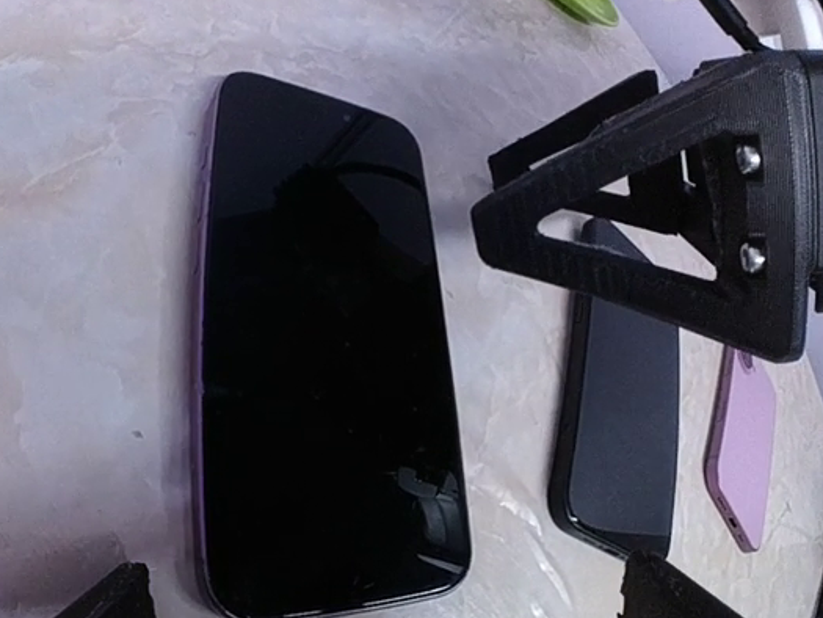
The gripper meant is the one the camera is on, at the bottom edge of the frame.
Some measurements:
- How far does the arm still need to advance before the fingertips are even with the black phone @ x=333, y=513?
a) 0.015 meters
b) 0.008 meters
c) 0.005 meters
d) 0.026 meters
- d) 0.026 meters
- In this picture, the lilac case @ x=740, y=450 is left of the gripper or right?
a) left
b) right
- b) right
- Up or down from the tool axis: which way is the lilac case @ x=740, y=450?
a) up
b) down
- b) down
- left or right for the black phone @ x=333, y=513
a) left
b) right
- a) left
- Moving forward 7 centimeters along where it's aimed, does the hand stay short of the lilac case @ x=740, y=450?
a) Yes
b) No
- a) Yes
